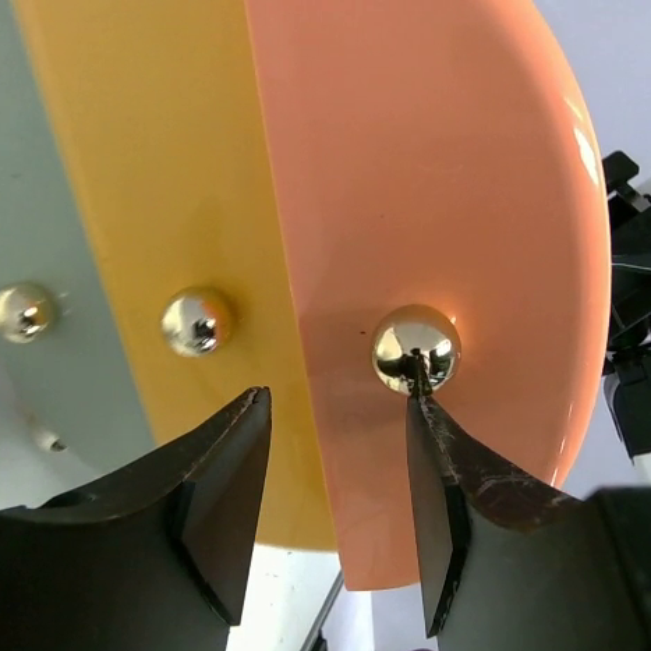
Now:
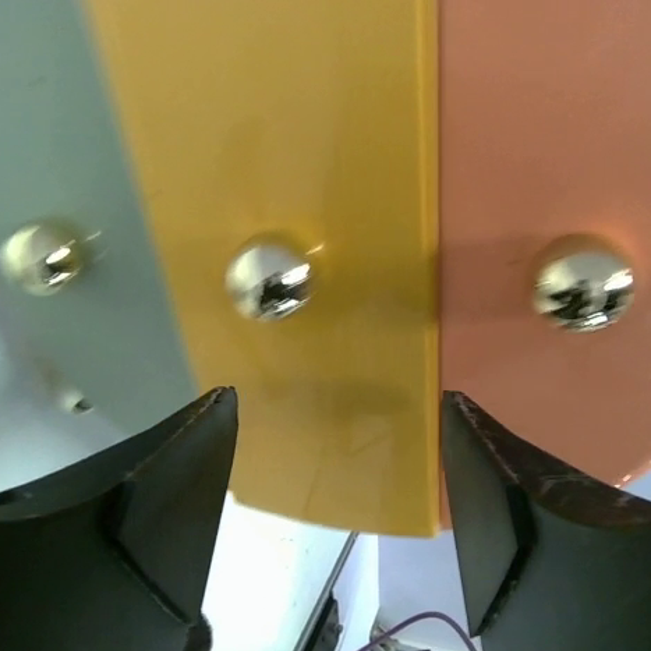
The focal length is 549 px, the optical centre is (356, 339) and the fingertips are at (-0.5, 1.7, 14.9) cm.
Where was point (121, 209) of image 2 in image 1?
[83, 274]
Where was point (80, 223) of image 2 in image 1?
[50, 285]
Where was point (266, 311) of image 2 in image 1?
[197, 347]
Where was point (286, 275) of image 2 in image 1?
[207, 319]
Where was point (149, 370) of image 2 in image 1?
[111, 408]
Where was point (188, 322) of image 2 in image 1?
[138, 362]
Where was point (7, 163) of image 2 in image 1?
out of view
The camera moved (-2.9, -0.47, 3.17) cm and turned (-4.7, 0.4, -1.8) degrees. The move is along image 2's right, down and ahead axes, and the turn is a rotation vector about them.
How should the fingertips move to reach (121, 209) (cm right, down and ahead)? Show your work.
Match in image 1: (83, 274)
Lens distortion: small
Corrected for the turn = (83, 274) rotated by (4.7, -0.4, 1.8) degrees = (77, 219)
Parallax in x = 77 − 121 = -44 px
Pixels from centre = 77 − 356 = -279 px
Depth = (focal length × move right − pixels from centre × move ahead) / parallax = (549 × (-2.9) − (-279) × 3.17) / (-44) = (-1592.1 − (-884.43)) / (-44) = -707.67 / (-44) = 16.1 cm
Right of the camera = (x − centre x) × depth / focal length = (121 − 356) × 16.1 / 549 = -6.9 cm
Down from the camera = (y − centre y) × depth / focal length = (209 − 339) × 16.1 / 549 = -3.8 cm
Offset = (right, down, depth) − fingertips = (-6.9, -3.8, 16.1) − (-0.5, 1.7, 14.9) = (-6.4, -5.5, 1.2) cm
If I closed now, would that point be between the fingertips? no
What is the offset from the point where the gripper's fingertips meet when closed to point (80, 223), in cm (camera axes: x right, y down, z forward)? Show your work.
Match in image 1: (50, 285)
Lens distortion: small
Corrected for the turn = (50, 285) rotated by (4.7, -0.4, 1.8) degrees = (44, 229)
Parallax in x = 44 − 80 = -36 px
Pixels from centre = 44 − 356 = -312 px
Depth = (focal length × move right − pixels from centre × move ahead) / parallax = (549 × (-2.9) − (-312) × 3.17) / (-36) = (-1592.1 − (-989.04)) / (-36) = -603.06 / (-36) = 16.8 cm
Right of the camera = (x − centre x) × depth / focal length = (80 − 356) × 16.8 / 549 = -8.4 cm
Down from the camera = (y − centre y) × depth / focal length = (223 − 339) × 16.8 / 549 = -3.5 cm
Offset = (right, down, depth) − fingertips = (-8.4, -3.5, 16.8) − (-0.5, 1.7, 14.9) = (-7.9, -5.2, 1.9) cm
If I closed now, would that point be between the fingertips? no
